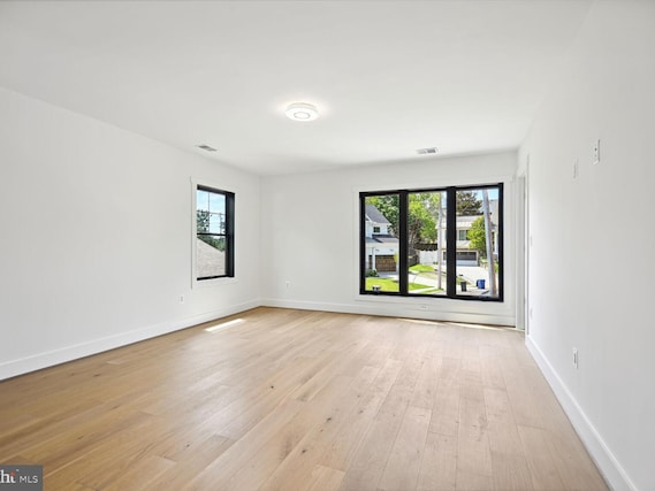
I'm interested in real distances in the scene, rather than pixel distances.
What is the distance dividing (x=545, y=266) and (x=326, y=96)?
249 cm

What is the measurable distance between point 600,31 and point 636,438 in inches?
79.1

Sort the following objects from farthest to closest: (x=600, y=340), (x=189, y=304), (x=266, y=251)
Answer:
(x=266, y=251), (x=189, y=304), (x=600, y=340)

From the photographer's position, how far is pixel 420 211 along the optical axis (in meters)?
5.58

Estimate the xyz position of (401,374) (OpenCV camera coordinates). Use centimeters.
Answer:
(66, 116, 308)

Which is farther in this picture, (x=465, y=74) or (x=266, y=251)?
(x=266, y=251)

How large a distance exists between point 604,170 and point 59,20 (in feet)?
10.5

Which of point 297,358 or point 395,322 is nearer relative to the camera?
point 297,358

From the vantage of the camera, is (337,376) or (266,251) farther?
(266,251)

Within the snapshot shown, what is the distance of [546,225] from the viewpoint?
3.02 metres

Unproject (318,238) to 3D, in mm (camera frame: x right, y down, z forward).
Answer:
(-164, -123, 6155)

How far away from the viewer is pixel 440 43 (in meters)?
2.28

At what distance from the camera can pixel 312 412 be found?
237 centimetres

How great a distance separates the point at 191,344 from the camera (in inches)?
159

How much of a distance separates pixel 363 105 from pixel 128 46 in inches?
76.2

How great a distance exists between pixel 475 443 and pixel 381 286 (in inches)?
153

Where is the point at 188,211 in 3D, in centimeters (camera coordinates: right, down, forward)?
(-198, -49, 491)

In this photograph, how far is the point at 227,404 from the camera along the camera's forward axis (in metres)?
2.50

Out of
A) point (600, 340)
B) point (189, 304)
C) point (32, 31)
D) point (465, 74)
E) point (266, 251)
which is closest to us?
point (600, 340)

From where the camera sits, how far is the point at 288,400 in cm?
255

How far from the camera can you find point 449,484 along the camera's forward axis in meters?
1.63

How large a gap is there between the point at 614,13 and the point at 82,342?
4.87m

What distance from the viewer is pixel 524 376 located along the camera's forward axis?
300 cm
